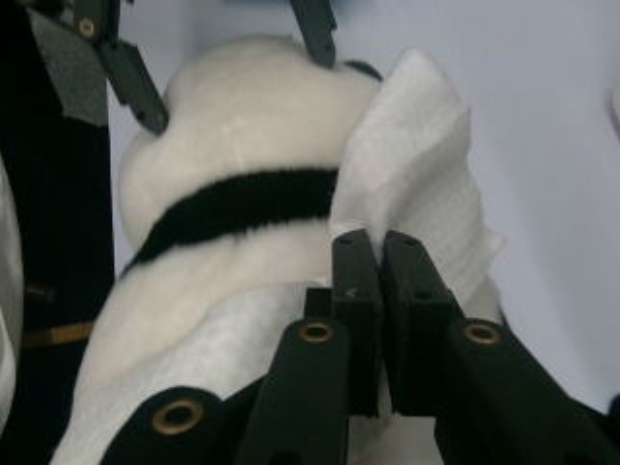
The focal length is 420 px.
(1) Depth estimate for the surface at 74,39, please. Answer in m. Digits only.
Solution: 1.28
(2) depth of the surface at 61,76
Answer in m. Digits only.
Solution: 1.21
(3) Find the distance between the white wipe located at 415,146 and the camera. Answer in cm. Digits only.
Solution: 13
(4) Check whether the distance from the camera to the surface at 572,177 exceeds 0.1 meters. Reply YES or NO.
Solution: YES.
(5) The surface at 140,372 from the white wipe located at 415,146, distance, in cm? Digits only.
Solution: 10
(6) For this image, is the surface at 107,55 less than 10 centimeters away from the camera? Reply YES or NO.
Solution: NO.
